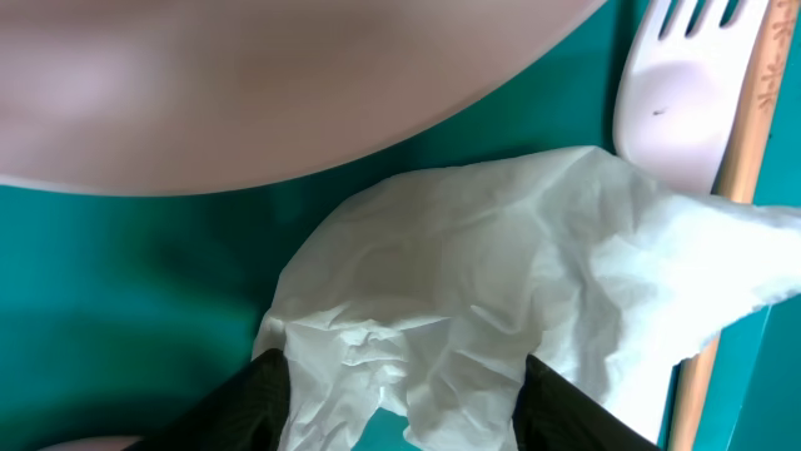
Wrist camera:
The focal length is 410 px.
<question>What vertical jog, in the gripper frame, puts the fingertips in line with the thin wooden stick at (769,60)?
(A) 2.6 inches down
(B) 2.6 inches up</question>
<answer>B</answer>
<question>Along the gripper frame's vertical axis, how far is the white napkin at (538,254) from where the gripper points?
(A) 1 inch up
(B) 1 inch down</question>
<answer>A</answer>
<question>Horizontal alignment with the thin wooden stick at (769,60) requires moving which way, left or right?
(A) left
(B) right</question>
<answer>B</answer>
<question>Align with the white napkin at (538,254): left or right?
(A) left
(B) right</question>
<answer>B</answer>
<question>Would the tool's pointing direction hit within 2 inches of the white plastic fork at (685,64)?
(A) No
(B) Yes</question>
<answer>A</answer>
